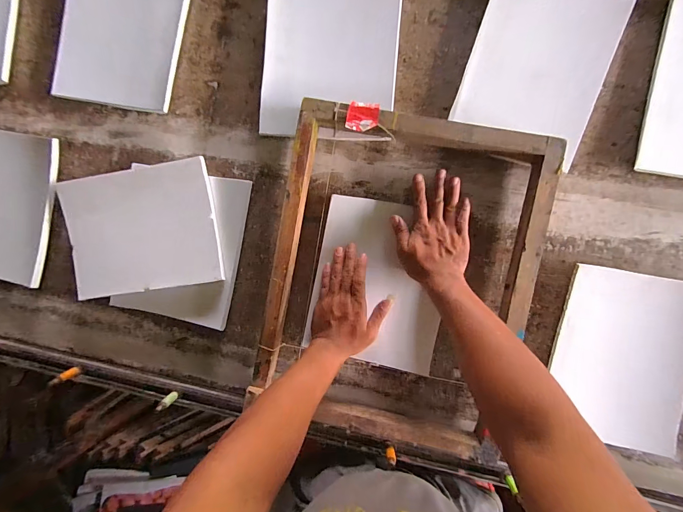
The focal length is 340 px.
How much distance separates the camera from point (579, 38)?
514 mm

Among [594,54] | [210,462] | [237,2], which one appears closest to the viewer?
[210,462]

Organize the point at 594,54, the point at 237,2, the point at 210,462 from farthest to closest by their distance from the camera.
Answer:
the point at 237,2, the point at 594,54, the point at 210,462

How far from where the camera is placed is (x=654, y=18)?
20.09 inches

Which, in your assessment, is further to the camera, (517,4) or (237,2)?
(237,2)

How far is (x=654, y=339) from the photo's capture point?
528 millimetres

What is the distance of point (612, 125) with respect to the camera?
0.531 m

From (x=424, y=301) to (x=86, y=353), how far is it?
24.39 inches

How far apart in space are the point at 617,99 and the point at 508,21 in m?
0.206

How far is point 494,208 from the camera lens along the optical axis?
0.549 meters

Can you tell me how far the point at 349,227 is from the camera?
56.5 cm

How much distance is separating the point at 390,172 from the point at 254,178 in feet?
0.769

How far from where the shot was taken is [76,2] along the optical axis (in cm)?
59.4

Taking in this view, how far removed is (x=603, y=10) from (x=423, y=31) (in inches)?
10.27

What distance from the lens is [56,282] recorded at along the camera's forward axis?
0.619 meters

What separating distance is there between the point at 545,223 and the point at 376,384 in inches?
14.44

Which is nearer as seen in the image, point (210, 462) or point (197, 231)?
point (210, 462)

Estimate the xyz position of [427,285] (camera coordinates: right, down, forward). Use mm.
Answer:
(127, 44, 502)

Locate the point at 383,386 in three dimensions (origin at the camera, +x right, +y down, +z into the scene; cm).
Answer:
(7.2, 22.2, 58.0)

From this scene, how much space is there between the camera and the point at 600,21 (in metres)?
0.506

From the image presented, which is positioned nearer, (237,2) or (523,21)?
(523,21)

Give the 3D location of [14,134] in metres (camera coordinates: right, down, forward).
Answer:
(-0.606, -0.225, 0.629)

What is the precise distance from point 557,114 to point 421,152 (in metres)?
0.211
